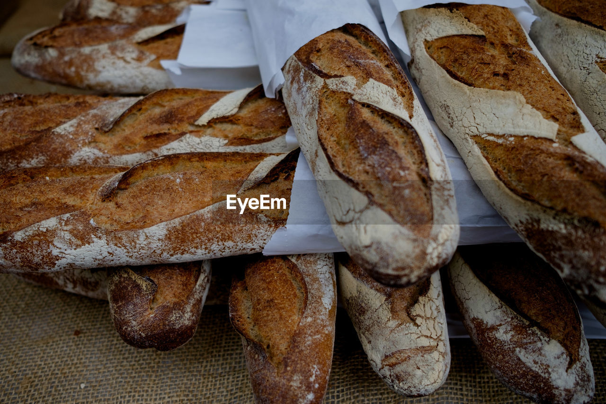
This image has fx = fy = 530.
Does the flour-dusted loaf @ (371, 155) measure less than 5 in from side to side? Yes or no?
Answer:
Yes.
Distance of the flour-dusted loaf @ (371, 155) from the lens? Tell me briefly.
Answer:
Seen from the camera, the flour-dusted loaf @ (371, 155) lies at a depth of 0.355 m.
